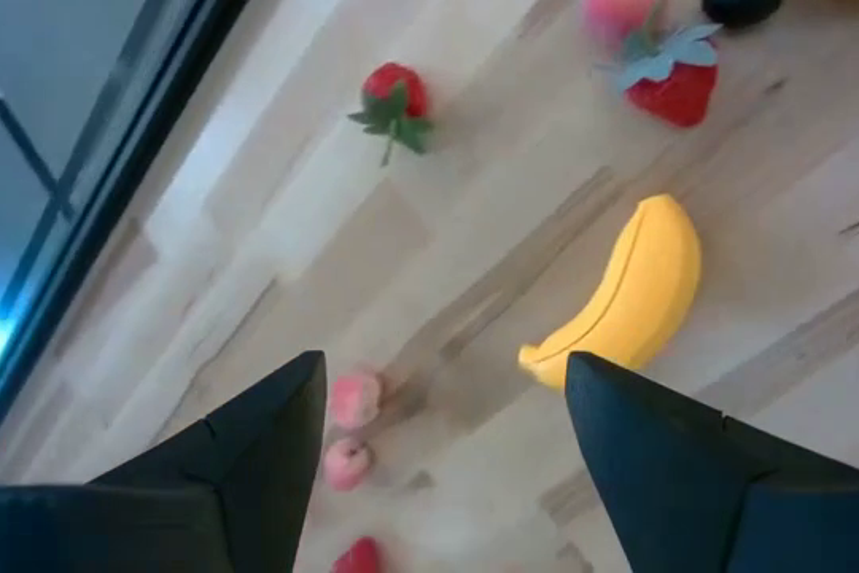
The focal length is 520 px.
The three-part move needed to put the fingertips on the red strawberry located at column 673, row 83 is eight centimetres to the right, six centimetres up and eleven centimetres forward.
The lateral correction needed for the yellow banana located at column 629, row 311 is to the right.
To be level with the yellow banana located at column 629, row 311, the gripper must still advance nine centimetres.
